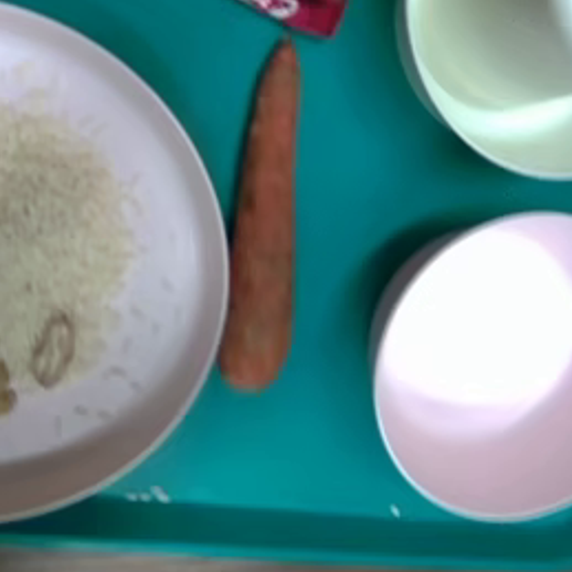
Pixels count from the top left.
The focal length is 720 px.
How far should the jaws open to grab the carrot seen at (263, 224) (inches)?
Something like 0.8 in.

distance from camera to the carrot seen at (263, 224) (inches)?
Depth: 10.4 in.

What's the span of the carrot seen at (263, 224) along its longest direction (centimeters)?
Looks like 13.0 cm.

